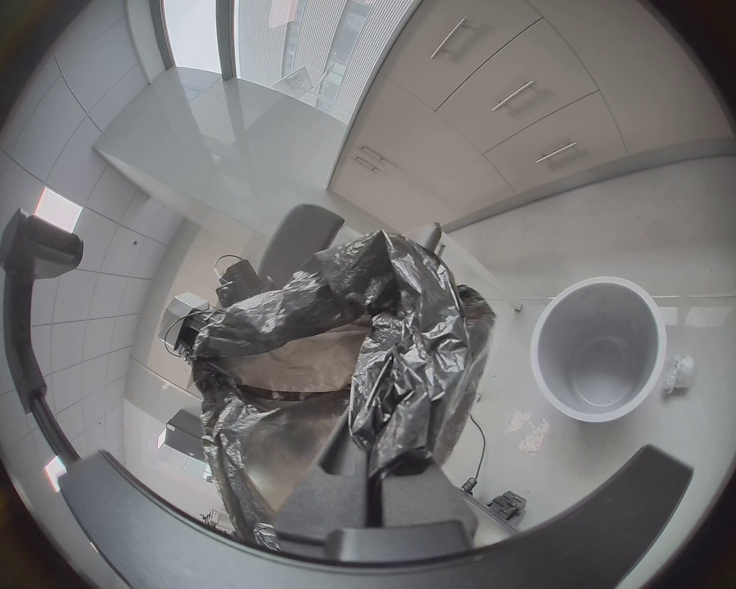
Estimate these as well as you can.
The distance from the camera to the spot at (431, 206) is 96 cm.
The estimated depth of the spot at (304, 210) from the camera is 67 cm.
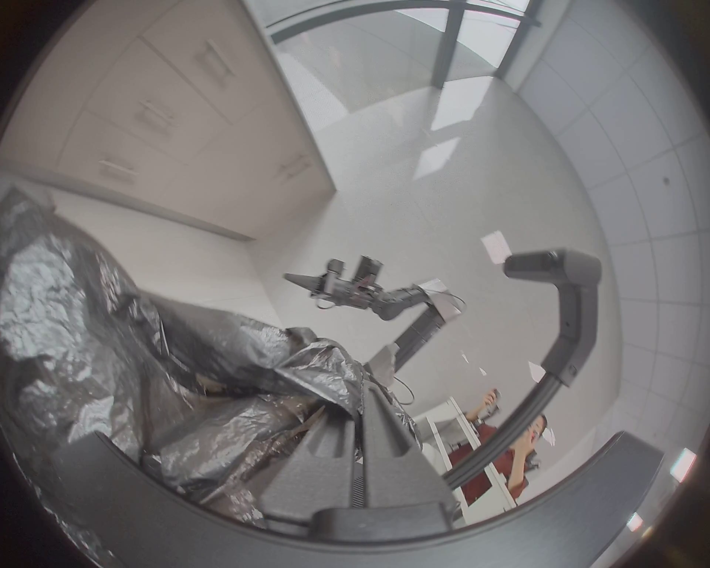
The distance from the camera to the spot at (354, 239) is 122 cm.
The estimated depth of the spot at (426, 237) from the camera is 117 cm.
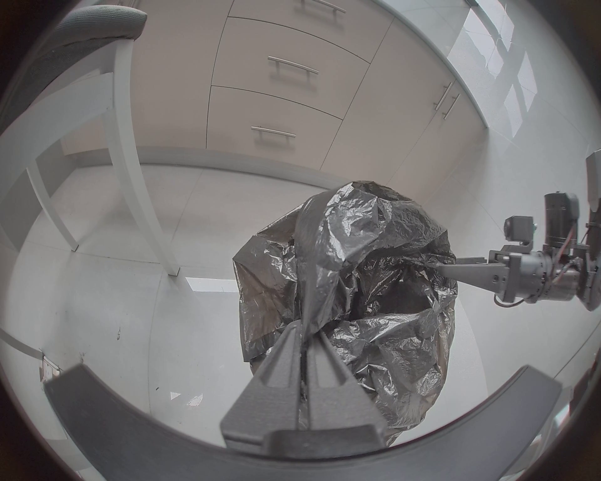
The distance from the camera to the spot at (201, 287) is 33 cm.
The estimated depth of the spot at (353, 146) from the camera is 58 cm.
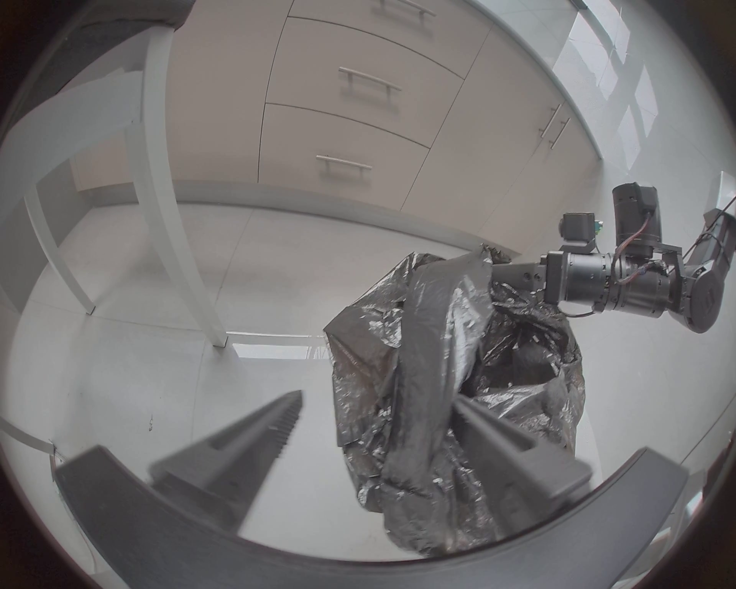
The distance from the camera to the spot at (419, 182) is 57 cm.
The estimated depth of the spot at (400, 182) from the camera is 56 cm.
